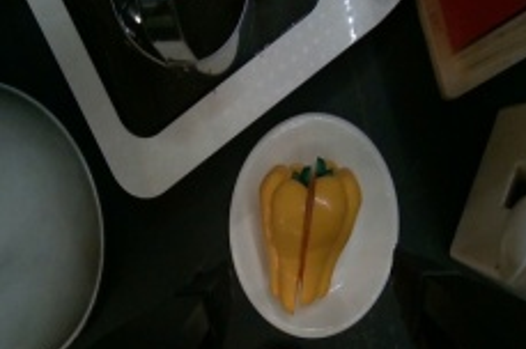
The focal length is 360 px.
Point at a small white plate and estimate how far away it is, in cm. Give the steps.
Location: (361, 272)
Edge pixels: (230, 226), (398, 226)
Size in pixels = 398 - 230 = 168 px
Actual size ~ 10.0 cm
Distance from the camera = focal length * actual size / size in pixels = 360 * 10.0 / 168 = 21.4 cm
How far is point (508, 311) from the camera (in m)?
0.091
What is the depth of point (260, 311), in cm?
21.7
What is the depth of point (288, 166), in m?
0.213
